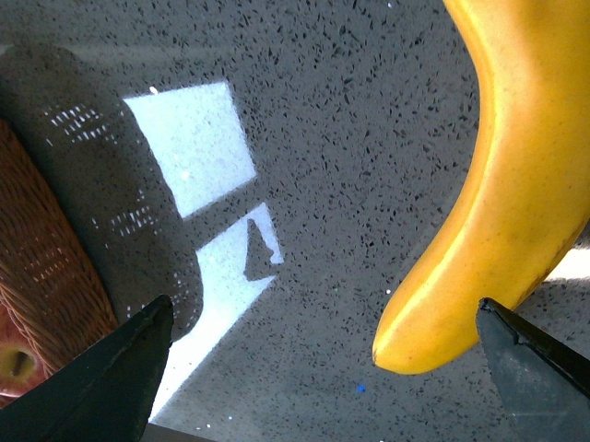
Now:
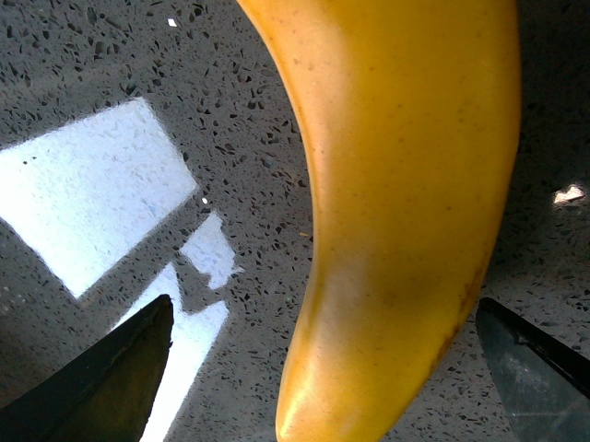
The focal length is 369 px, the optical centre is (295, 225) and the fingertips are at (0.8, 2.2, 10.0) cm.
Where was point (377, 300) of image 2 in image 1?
[503, 238]
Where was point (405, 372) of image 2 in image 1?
[501, 296]
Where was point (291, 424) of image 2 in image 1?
[398, 328]
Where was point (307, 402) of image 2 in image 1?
[420, 310]
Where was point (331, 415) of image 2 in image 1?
[437, 321]
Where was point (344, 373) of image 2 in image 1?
[459, 288]
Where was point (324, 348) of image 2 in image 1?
[450, 268]
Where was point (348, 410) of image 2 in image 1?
[452, 318]
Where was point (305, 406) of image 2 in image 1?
[417, 313]
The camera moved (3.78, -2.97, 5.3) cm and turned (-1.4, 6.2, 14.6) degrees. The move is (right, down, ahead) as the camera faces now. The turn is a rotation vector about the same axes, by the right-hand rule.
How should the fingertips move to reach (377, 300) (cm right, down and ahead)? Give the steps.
Same point in image 1: (503, 238)
Lens distortion: small
Without the rotation = (503, 238) rotated by (1.4, -6.2, -14.6) degrees = (449, 183)
Shift in y = 183 - 300 = -117 px
Pixels from centre = 183 - 225 = -42 px
Depth = (focal length · move down - pixels from centre · move ahead) / shift = (369 · (-2.97) - (-42) · 5.3) / (-117) = (-1095.93 - (-222.6)) / (-117) = -873.33 / (-117) = 7.5 cm
Right of the camera = (x - centre x) · depth / focal length = (377 - 295) · 7.5 / 369 = 1.7 cm
Down from the camera = (y - centre y) · depth / focal length = (300 - 225) · 7.5 / 369 = 1.5 cm
Offset = (right, down, depth) - fingertips = (1.7, 1.5, 7.5) - (0.8, 2.2, 10.0) = (0.9, -0.7, -2.5) cm
Between the fingers? no
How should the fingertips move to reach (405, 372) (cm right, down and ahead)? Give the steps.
Same point in image 1: (501, 296)
Lens distortion: small
Without the rotation = (501, 296) rotated by (1.4, -6.2, -14.6) degrees = (461, 237)
Shift in y = 237 - 372 = -135 px
Pixels from centre = 237 - 225 = 12 px
Depth = (focal length · move down - pixels from centre · move ahead) / shift = (369 · (-2.97) - 12 · 5.3) / (-135) = (-1095.93 - 63.6) / (-135) = -1159.53 / (-135) = 8.6 cm
Right of the camera = (x - centre x) · depth / focal length = (405 - 295) · 8.6 / 369 = 2.6 cm
Down from the camera = (y - centre y) · depth / focal length = (372 - 225) · 8.6 / 369 = 3.4 cm
Offset = (right, down, depth) - fingertips = (2.6, 3.4, 8.6) - (0.8, 2.2, 10.0) = (1.8, 1.2, -1.4) cm
Between the fingers? yes
